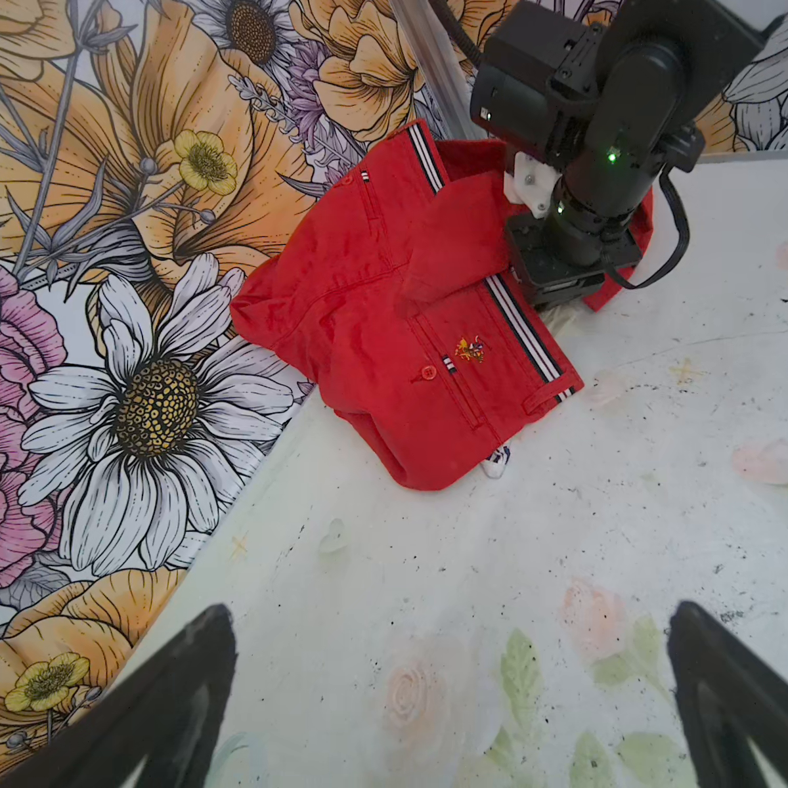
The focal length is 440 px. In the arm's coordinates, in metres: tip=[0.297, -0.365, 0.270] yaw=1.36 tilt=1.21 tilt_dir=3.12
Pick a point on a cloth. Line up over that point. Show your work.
Cloth: at (388, 305)
Where the gripper would land: (638, 727)
Error right in the picture ≈ -0.145 m
Error up in the picture ≈ 0.332 m
Picture right, in the arm's axes = (cos(yaw), sin(yaw)) = (cos(1.36), sin(1.36)) = (0.209, 0.978)
Picture up, in the arm's axes = (-sin(yaw), cos(yaw)) = (-0.978, 0.209)
Move = error right × picture right + error up × picture up = -0.145 × (0.209, 0.978) + 0.332 × (-0.978, 0.209) = (-0.355, -0.072) m
Goal = tip + move = (0.297, -0.365) + (-0.355, -0.072) = (-0.058, -0.437) m
Distance to move = √((-0.355)² + (-0.072)²) = 0.362 m
Lined up to begin with (within 0.02 m)? 0.362 ≥ 0.02, so no
